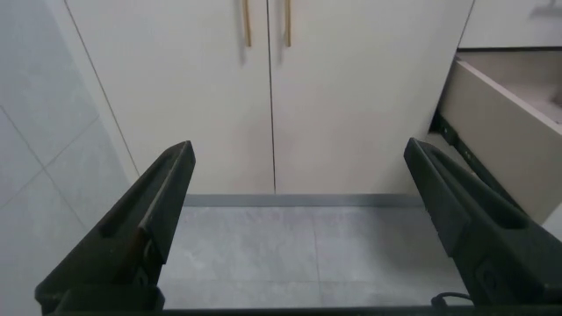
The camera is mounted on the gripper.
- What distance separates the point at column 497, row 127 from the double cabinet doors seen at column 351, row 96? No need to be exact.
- 300 mm
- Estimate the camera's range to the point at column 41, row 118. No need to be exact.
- 538 mm
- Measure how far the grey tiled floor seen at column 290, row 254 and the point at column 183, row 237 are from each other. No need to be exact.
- 343 mm
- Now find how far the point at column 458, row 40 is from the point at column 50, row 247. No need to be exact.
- 940 mm
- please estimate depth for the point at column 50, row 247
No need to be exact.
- 549 mm
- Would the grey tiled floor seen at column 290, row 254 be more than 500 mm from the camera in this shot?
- Yes
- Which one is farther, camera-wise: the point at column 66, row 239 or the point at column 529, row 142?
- The point at column 66, row 239
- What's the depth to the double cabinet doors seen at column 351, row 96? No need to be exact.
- 689 mm
